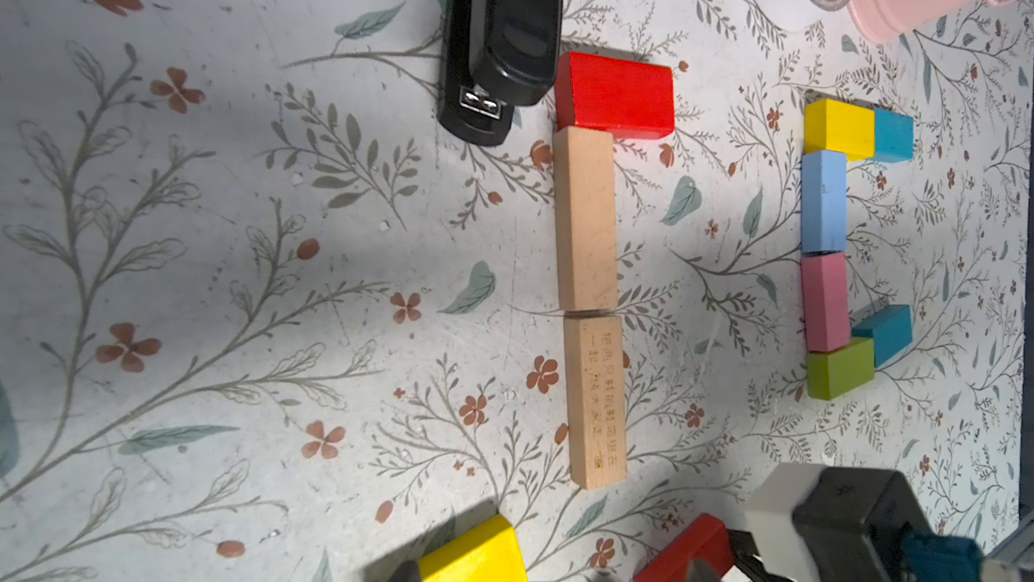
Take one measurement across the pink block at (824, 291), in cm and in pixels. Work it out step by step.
Real size: about 6.0 cm
Endpoints: (822, 255), (829, 351)
Size in the image = sqrt((829 - 822)^2 + (351 - 255)^2) = 96 px
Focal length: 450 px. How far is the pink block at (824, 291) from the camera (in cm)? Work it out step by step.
Distance = focal length * real size / size in the image = 450 * 6.0 / 96 = 28.1 cm
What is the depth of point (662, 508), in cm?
24.9
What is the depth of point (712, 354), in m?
0.264
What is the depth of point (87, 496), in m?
0.132
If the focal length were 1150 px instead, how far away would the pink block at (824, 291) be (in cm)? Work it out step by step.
Distance = focal length * real size / size in the image = 1150 * 6.0 / 96 = 71.9 cm
